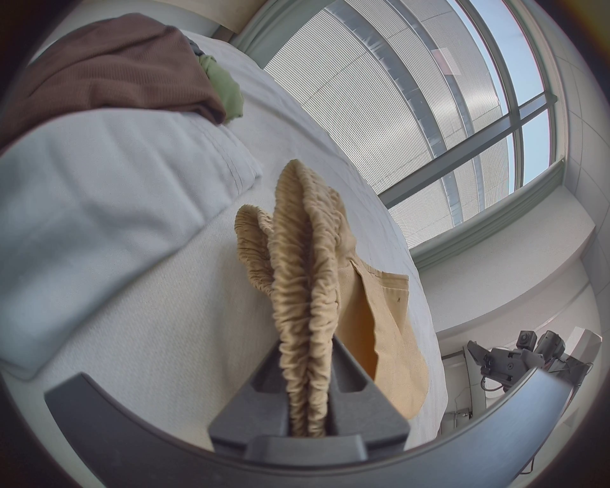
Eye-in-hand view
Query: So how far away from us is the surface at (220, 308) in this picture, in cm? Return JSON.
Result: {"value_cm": 9.4}
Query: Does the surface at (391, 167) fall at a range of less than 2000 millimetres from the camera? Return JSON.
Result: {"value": true}
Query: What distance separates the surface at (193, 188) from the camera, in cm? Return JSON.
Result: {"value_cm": 9.1}
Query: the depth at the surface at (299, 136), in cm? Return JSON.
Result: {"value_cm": 37.1}
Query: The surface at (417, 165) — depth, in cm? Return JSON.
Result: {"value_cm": 112.6}
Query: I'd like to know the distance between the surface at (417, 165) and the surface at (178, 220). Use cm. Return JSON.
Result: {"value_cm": 159.2}
